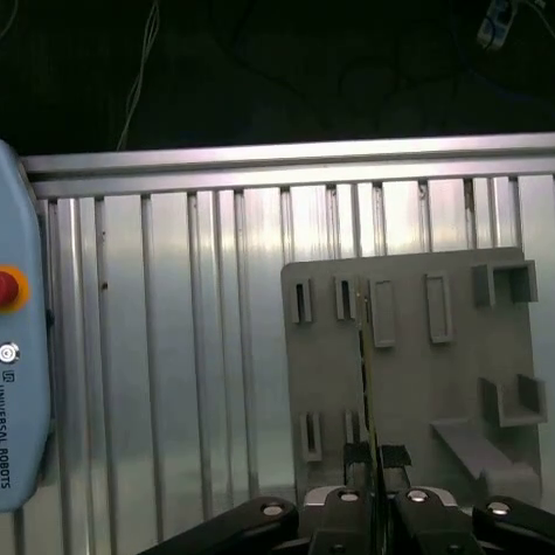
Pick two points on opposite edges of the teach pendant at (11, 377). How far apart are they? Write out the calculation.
Actual span ≈ 28.2 cm
Endpoints: (11, 150), (11, 511)
Apparent span = 511 − 150 = 361 px
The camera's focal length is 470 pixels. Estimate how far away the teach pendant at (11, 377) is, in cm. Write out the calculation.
Depth = focal length × actual span ÷ apparent span = 470 × 28.2 ÷ 361 = 36.7 cm
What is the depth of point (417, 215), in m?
0.400
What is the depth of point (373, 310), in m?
0.373
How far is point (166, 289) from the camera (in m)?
0.393
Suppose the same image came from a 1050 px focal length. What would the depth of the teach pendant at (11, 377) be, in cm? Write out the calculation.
Depth = focal length × actual span ÷ apparent span = 1050 × 28.2 ÷ 361 = 82.0 cm
